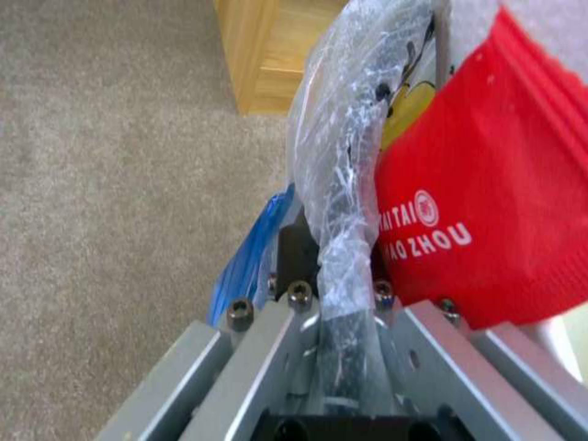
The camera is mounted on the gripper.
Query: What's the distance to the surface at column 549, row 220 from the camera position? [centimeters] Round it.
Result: The camera is 7cm from the surface at column 549, row 220.
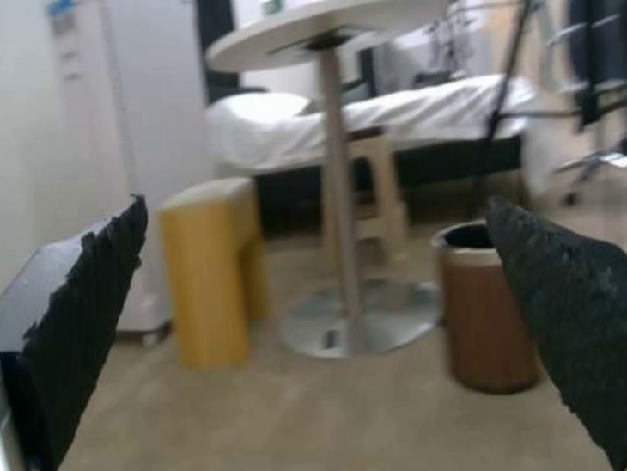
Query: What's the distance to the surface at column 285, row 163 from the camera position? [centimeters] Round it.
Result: The camera is 263cm from the surface at column 285, row 163.
